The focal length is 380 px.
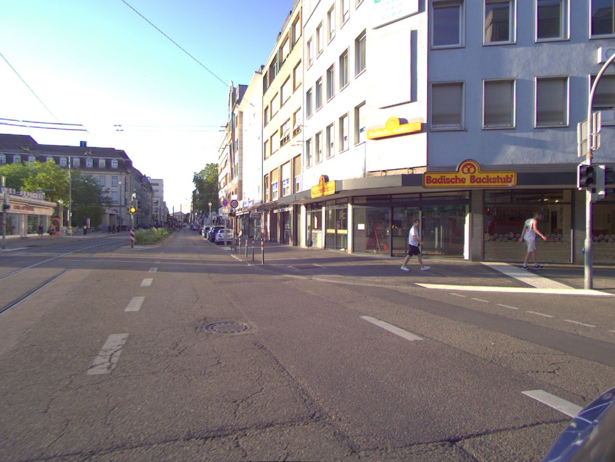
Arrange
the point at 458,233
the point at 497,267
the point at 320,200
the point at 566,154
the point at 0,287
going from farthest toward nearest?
the point at 320,200 → the point at 458,233 → the point at 566,154 → the point at 497,267 → the point at 0,287

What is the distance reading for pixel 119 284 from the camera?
9.30 metres

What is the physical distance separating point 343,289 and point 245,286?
2408 mm

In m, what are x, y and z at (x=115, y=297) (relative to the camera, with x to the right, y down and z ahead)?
(-3.98, 1.32, 7.65)

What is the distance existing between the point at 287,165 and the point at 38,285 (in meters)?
22.5

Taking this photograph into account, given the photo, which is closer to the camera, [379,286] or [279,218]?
[379,286]

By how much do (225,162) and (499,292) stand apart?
205 feet

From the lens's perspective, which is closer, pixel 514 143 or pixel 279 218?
pixel 514 143

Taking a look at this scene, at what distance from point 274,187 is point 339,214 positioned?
1206 centimetres

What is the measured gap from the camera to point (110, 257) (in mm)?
16967

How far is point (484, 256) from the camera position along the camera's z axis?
14.9m

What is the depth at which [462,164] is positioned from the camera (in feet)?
43.4

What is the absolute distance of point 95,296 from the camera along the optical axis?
7731mm

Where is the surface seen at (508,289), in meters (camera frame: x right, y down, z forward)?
(4.99, 1.39, 9.92)

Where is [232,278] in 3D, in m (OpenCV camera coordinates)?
(-2.16, 1.31, 10.87)

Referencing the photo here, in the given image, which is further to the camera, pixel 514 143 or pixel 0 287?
pixel 514 143

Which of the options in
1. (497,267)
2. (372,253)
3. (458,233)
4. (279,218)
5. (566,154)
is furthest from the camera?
(279,218)

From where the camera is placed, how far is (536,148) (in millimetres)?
14639

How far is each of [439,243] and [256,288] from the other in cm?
1335

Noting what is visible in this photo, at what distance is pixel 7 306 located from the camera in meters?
6.79

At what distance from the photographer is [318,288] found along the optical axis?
31.1 feet

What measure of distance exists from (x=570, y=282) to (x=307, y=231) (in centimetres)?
1571

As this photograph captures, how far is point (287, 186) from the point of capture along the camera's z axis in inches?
1199
